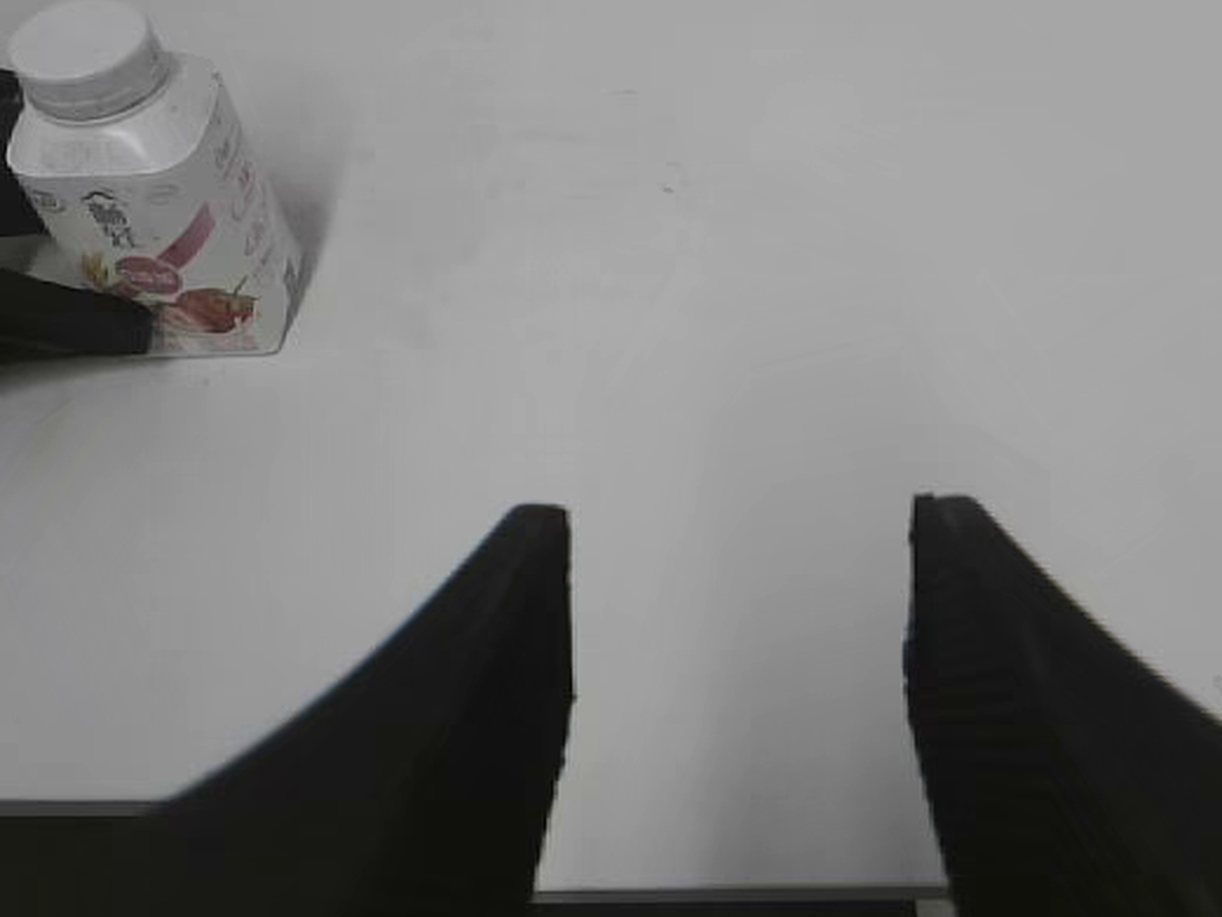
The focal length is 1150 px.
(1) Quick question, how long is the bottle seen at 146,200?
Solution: 124 millimeters
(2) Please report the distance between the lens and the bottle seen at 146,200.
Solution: 352 millimeters
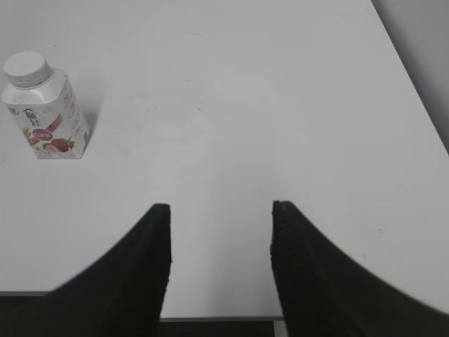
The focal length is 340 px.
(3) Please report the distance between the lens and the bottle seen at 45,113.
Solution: 355 millimeters
